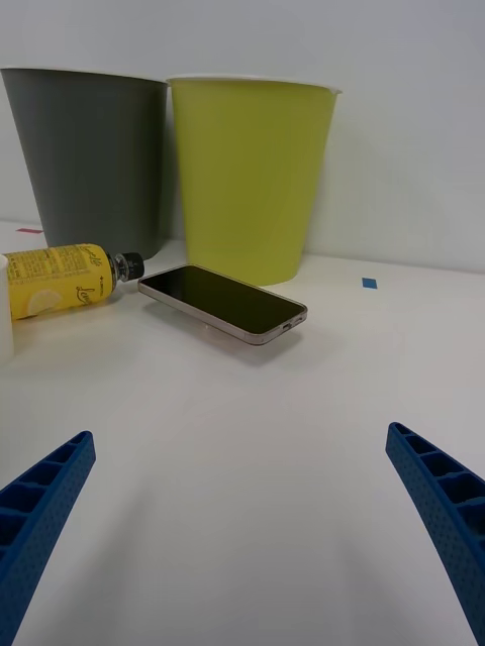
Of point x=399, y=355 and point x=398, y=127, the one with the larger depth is point x=398, y=127.
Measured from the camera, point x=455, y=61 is 498mm away.
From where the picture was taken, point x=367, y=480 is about 241mm away.
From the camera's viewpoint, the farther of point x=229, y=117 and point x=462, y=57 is point x=462, y=57.
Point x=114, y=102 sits 444mm from the camera.
